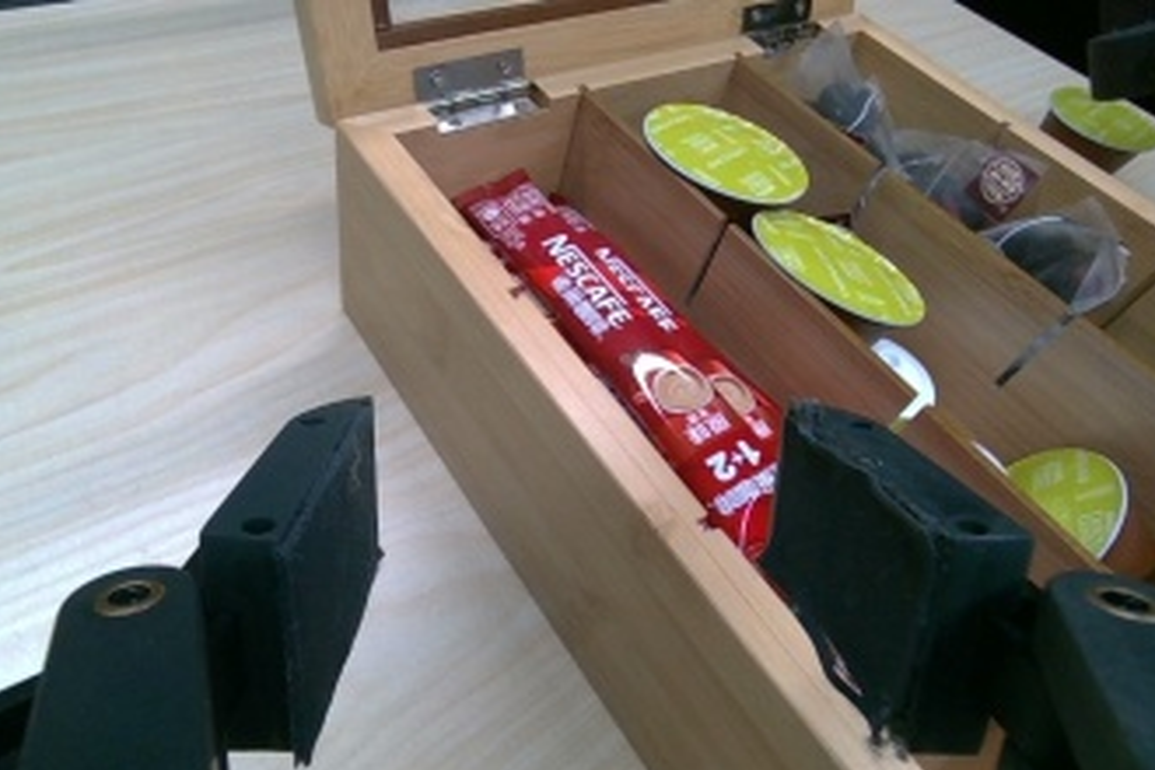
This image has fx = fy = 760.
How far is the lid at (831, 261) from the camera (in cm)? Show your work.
Real span: about 5.1 cm
Endpoints: (761, 214), (918, 319)
Span in pixels = sqrt((918 - 761)^2 + (319 - 214)^2) = 189 px
Depth = focal length * real span / span in pixels = 760 * 5.1 / 189 = 20.5 cm
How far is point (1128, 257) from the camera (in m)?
0.246
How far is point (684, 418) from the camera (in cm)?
18.6
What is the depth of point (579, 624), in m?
0.193
